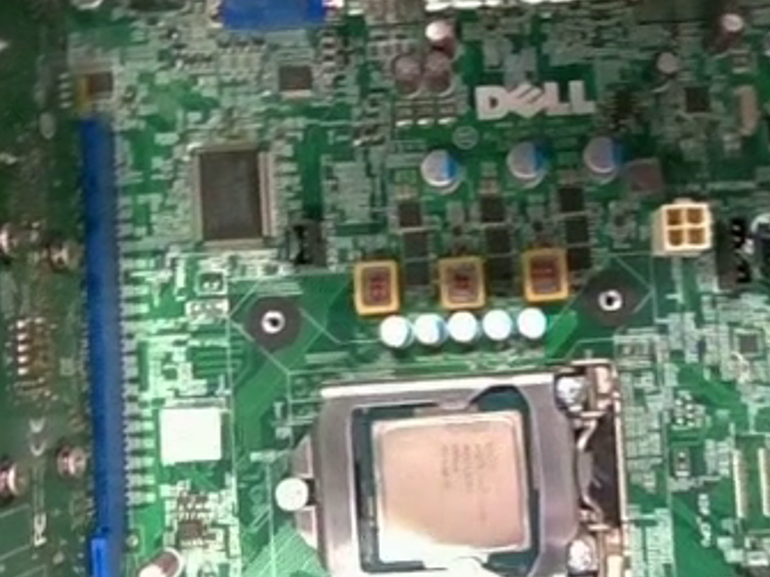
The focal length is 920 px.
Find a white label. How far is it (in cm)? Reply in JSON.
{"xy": [527, 99], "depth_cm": 20.6}
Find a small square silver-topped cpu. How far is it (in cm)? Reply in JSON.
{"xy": [451, 472], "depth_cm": 19.5}
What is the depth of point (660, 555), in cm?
20.0
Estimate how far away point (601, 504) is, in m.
0.198
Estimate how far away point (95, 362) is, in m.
0.191
